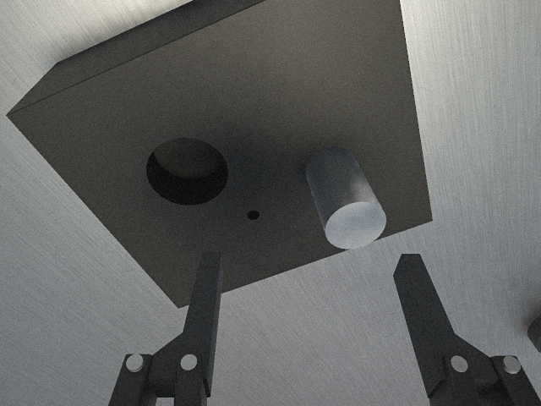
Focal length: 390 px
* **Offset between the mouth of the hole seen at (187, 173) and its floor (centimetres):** 3
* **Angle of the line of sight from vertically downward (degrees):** 38
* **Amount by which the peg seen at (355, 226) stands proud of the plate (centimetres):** 5
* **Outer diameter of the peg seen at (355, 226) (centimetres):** 3
